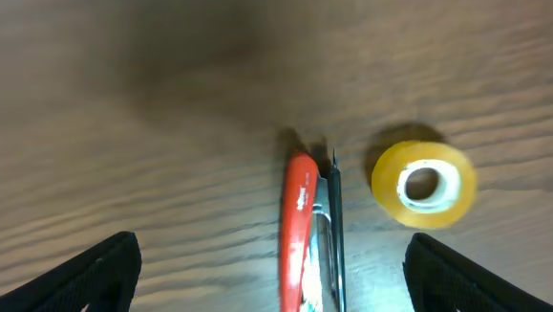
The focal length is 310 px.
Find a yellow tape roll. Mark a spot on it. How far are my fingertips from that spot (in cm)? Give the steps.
Where the fingertips would meet: pixel (266, 250), depth ≈ 9.5 cm
Yellow tape roll: pixel (434, 211), depth ≈ 18.2 cm
Forward = object depth - fingertip depth = 18.2 - 9.5 = 8.7 cm
Right of the fingertips ≈ 9.8 cm
Down from the fingertips ≈ 0.8 cm
Total distance = √(forward² + right² + down²) = √(8.7² + 9.8² + 0.8²) = 13.1 cm
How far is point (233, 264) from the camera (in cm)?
20.3
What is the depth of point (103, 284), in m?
0.078
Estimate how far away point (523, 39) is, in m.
0.194
